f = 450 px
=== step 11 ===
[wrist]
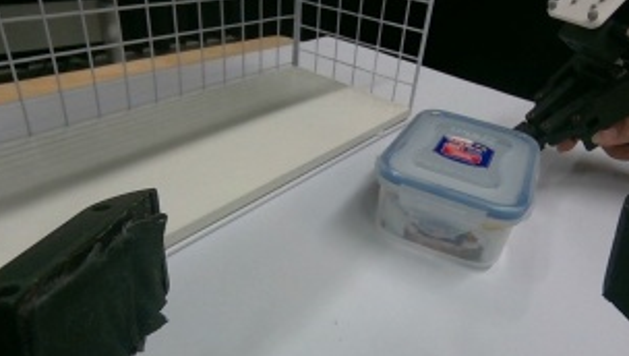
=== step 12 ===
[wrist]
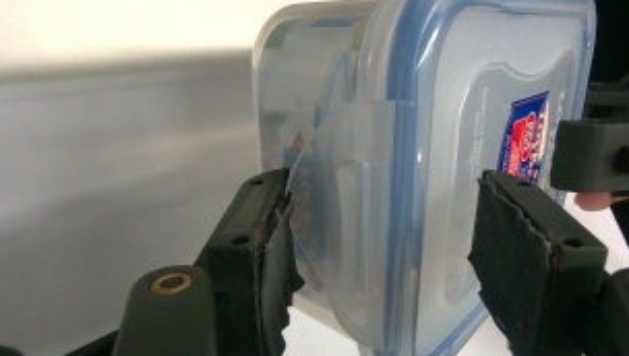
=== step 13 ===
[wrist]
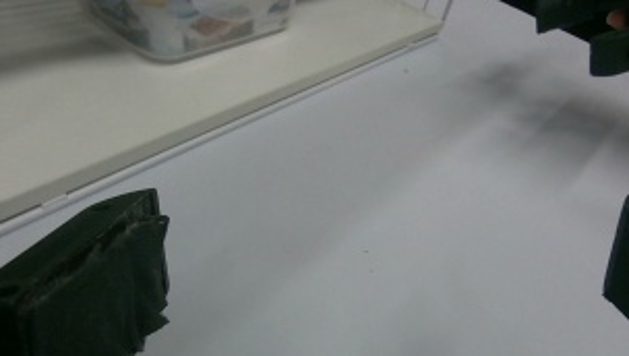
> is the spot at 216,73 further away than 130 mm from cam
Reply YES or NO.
YES
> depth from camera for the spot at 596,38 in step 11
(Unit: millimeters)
305 mm
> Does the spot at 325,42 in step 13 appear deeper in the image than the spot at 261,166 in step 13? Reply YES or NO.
YES
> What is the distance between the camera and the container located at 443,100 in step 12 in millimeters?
92 mm
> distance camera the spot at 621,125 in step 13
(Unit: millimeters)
352 mm
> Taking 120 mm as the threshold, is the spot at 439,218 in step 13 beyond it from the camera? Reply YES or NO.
YES
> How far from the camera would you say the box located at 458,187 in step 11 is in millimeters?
256 mm
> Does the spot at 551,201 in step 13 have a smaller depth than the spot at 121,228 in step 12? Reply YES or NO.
NO
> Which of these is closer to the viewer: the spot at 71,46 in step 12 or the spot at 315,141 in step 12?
the spot at 315,141 in step 12
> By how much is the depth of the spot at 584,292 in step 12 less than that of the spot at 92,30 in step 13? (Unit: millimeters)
201 mm
